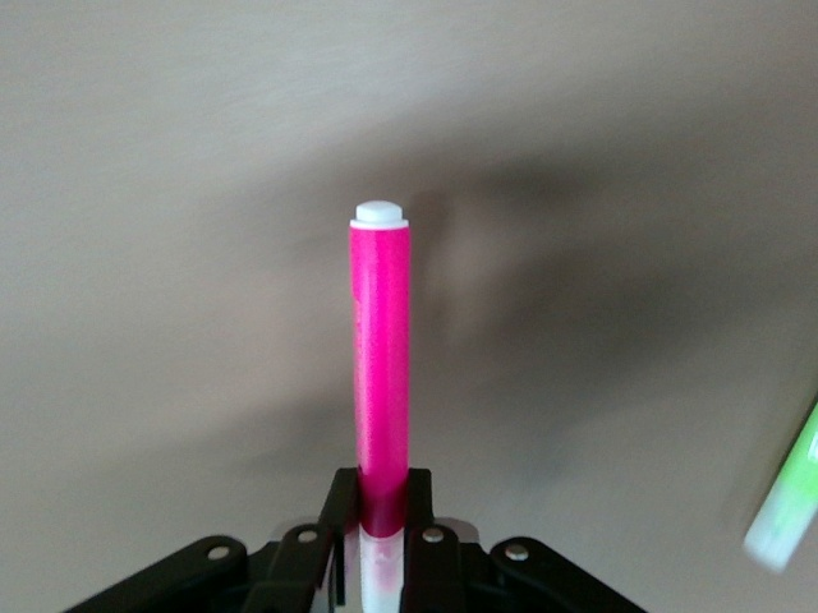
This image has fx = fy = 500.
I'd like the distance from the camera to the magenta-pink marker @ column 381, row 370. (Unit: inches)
5.1 inches.

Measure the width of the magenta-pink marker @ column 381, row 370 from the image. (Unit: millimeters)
14 millimeters.

